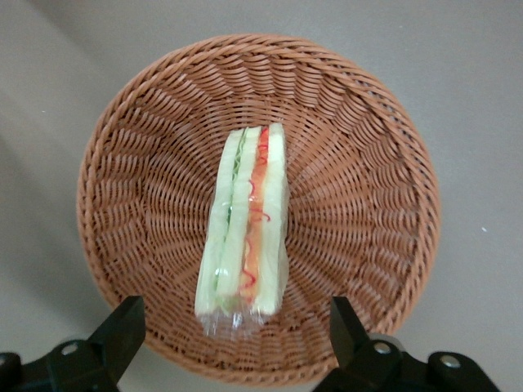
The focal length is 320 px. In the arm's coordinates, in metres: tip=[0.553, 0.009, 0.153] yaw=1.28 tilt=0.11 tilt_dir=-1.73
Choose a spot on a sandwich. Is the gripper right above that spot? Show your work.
Sandwich: pixel (243, 224)
Spot straight below the gripper: (248, 279)
Offset right in the picture ≈ -0.006 m
Offset up in the picture ≈ 0.027 m
Picture right, in the arm's axes = (cos(yaw), sin(yaw)) = (cos(1.28), sin(1.28)) = (0.287, 0.958)
Picture up, in the arm's axes = (-sin(yaw), cos(yaw)) = (-0.958, 0.287)
Move = offset right × picture right + offset up × picture up = -0.006 × (0.287, 0.958) + 0.027 × (-0.958, 0.287) = (-0.028, 0.002) m
New position = tip + move = (0.553, 0.009) + (-0.028, 0.002) = (0.525, 0.011) m
Length of the move = √((-0.028)² + 0.002²) = 0.028 m
Lined up (within 0.02 m)? 0.028 ≥ 0.02, so no
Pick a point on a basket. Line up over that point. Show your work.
Basket: pixel (147, 164)
Spot straight below the gripper: (248, 279)
Offset right in the picture ≈ -0.111 m
Offset up in the picture ≈ 0.061 m
Picture right, in the arm's axes = (cos(yaw), sin(yaw)) = (cos(1.28), sin(1.28)) = (0.287, 0.958)
Picture up, in the arm's axes = (-sin(yaw), cos(yaw)) = (-0.958, 0.287)
Move = offset right × picture right + offset up × picture up = -0.111 × (0.287, 0.958) + 0.061 × (-0.958, 0.287) = (-0.090, -0.089) m
New position = tip + move = (0.553, 0.009) + (-0.090, -0.089) = (0.463, -0.080) m
Length of the move = √((-0.090)² + (-0.089)²) = 0.127 m
Already lined up (within 0.02 m)? 0.127 ≥ 0.02, so no
